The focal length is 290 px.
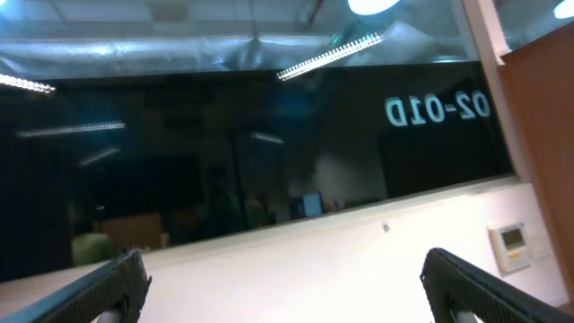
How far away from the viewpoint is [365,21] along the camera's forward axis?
92.1 centimetres

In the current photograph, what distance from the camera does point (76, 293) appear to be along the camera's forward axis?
0.066 metres

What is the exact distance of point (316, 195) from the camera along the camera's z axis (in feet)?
2.477

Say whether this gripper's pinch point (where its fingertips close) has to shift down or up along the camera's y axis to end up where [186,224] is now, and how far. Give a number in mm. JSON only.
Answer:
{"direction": "down", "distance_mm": 108}

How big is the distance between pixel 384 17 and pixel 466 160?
1.734 feet

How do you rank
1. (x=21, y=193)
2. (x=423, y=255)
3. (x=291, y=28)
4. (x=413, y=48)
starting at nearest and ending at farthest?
(x=21, y=193)
(x=423, y=255)
(x=291, y=28)
(x=413, y=48)

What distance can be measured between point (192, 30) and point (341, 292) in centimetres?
77.0

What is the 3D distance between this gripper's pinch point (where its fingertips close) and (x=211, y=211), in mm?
617

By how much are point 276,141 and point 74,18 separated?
57.0cm

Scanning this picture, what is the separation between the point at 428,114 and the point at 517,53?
392 mm

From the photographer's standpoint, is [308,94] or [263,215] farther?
[308,94]

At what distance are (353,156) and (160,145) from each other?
497 millimetres

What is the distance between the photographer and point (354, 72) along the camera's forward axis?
868mm

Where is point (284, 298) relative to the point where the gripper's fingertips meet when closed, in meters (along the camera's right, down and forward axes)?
(-0.006, 0.280, 0.573)

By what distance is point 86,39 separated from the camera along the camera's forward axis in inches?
27.27

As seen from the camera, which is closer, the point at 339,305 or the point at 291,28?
the point at 339,305

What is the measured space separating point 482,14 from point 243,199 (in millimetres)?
1060

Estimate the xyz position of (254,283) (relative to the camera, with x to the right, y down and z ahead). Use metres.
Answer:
(-0.076, 0.275, 0.658)

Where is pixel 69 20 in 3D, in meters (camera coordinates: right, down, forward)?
(-0.524, -0.341, 0.692)

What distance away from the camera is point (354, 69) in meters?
0.870

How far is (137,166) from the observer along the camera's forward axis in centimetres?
65.9

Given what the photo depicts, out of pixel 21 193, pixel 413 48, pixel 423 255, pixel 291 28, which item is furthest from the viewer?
pixel 413 48

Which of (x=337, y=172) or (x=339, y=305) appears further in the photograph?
(x=337, y=172)

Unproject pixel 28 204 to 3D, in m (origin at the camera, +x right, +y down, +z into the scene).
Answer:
(-0.533, 0.086, 0.592)

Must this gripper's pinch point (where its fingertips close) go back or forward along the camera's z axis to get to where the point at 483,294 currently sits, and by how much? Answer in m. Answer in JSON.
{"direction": "back", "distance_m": 0.028}

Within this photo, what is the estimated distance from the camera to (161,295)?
60.8cm

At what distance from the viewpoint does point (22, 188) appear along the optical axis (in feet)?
1.953
